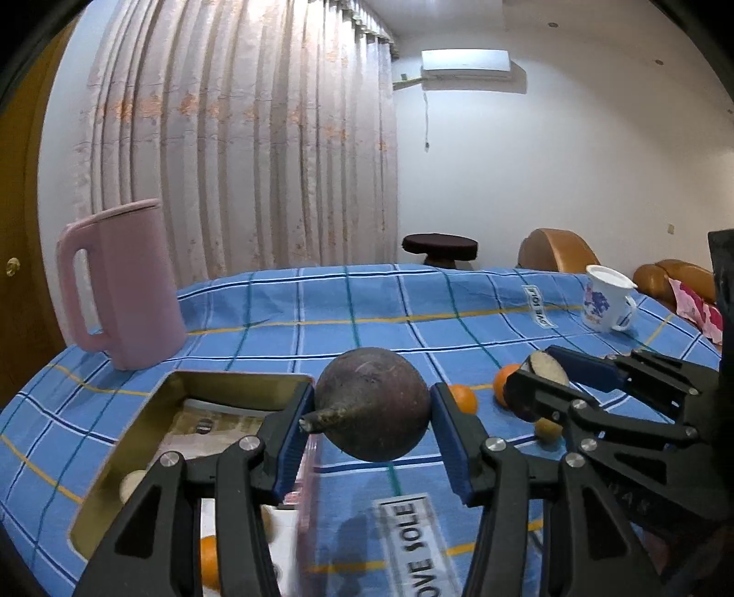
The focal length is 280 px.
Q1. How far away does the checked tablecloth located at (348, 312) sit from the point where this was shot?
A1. 410 mm.

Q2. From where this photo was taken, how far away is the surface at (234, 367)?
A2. 298 mm.

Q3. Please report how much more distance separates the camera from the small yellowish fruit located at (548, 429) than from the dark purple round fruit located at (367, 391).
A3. 88 mm.

